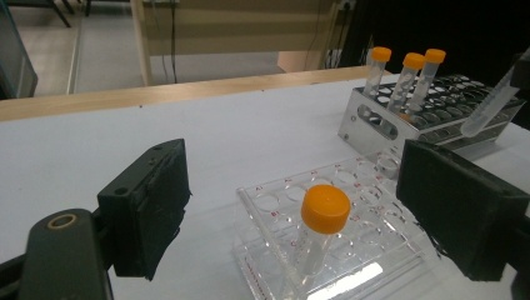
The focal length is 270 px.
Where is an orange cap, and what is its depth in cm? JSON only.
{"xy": [326, 201], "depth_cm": 12.0}
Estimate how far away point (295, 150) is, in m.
0.352
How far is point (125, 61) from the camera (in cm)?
217.8
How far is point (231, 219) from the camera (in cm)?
25.5
